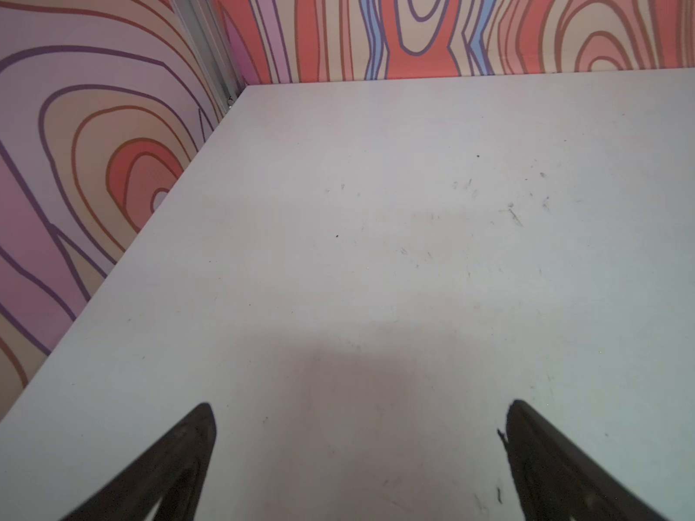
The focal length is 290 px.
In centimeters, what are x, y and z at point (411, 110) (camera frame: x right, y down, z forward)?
(7.0, -15.3, 31.3)

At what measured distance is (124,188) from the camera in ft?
1.034

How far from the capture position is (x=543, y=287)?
0.179 meters

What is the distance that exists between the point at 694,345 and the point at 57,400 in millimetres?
364

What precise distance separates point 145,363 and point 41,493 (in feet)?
0.222

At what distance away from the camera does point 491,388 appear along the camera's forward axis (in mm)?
152

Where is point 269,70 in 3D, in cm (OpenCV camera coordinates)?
(-11.2, -25.7, 42.2)

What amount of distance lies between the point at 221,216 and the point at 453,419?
0.228 m

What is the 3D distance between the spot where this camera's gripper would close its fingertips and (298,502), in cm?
7.5

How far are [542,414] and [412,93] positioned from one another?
31.9 centimetres

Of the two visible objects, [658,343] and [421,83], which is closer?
[658,343]

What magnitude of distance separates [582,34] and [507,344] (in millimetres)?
367

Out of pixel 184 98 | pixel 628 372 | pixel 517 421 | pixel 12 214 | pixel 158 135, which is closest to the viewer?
pixel 517 421

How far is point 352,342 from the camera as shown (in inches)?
6.99

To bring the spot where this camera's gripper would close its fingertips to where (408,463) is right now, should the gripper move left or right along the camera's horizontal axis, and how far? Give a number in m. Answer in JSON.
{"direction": "right", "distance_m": 0.027}

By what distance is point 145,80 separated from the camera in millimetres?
329

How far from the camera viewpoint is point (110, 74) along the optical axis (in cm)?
29.4

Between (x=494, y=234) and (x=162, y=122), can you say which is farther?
(x=162, y=122)

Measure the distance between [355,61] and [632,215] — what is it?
34.8cm

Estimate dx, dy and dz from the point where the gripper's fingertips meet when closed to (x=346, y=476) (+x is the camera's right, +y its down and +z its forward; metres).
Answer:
(-0.003, 0.047, 0.046)

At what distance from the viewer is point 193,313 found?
207 millimetres

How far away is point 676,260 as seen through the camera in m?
0.175

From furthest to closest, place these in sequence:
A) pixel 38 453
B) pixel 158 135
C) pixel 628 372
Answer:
pixel 158 135, pixel 38 453, pixel 628 372

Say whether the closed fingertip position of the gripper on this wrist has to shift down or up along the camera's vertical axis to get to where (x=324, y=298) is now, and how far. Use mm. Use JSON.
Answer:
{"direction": "up", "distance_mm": 26}

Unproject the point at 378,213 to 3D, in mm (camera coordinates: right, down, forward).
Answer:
(25, -36, 235)

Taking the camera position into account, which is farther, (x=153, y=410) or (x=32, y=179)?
(x=32, y=179)

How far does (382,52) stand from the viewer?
1.225 feet
